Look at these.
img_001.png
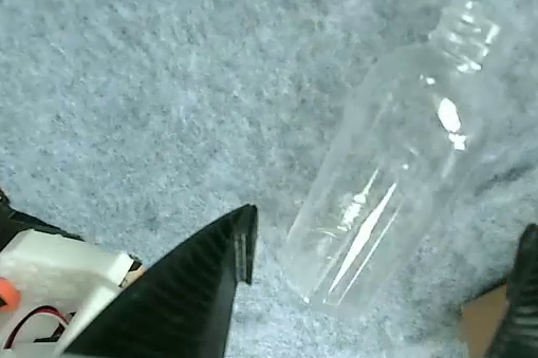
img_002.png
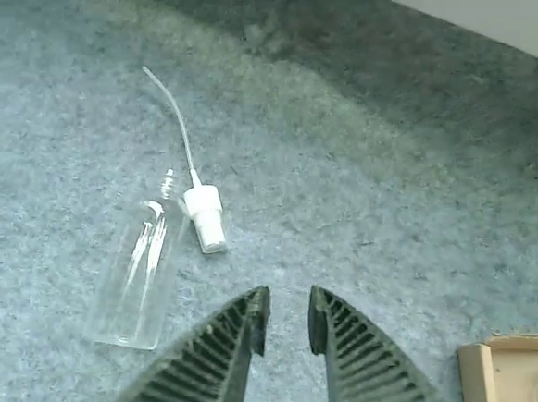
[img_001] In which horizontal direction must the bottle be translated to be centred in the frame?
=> Left
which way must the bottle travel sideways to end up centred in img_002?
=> Right
